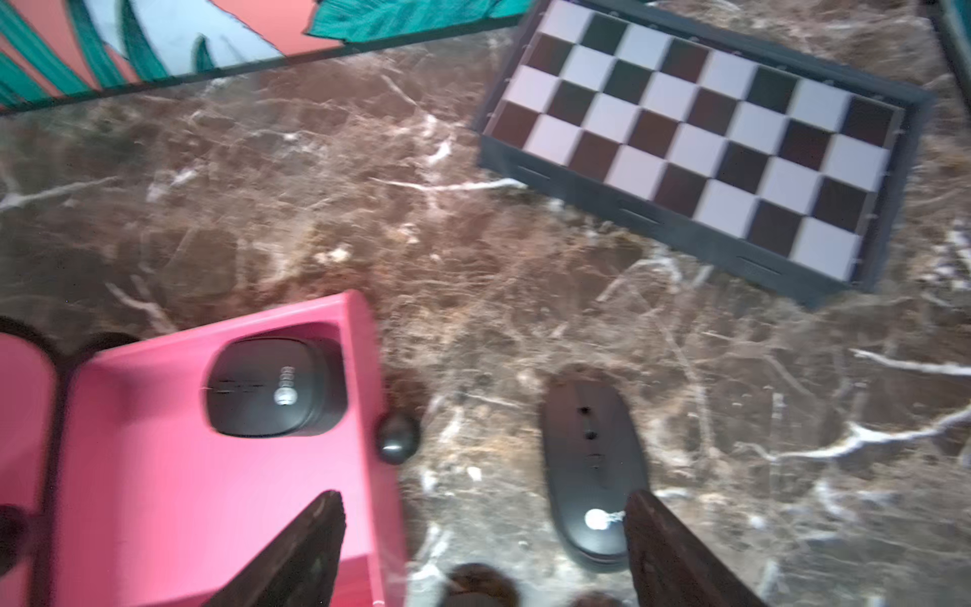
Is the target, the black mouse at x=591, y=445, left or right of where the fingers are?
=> right
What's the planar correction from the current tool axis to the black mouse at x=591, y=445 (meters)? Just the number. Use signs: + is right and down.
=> [0.062, 0.062]
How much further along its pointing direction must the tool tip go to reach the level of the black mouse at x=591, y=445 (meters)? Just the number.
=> 0.080
